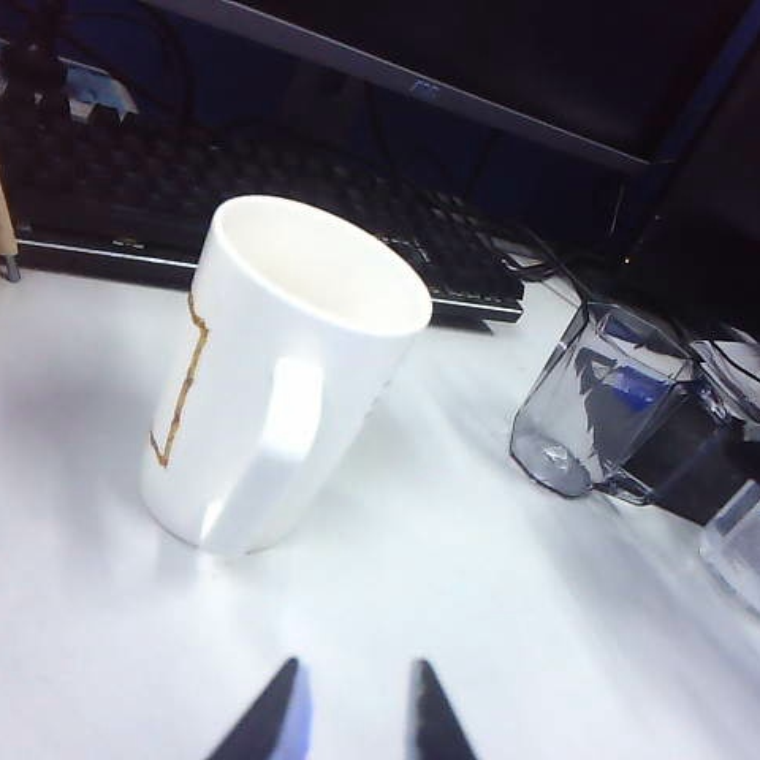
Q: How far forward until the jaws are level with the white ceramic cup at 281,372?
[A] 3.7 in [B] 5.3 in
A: B
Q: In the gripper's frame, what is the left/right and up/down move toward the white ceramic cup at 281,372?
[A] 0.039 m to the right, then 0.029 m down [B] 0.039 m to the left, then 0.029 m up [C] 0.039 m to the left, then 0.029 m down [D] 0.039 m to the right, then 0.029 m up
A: C
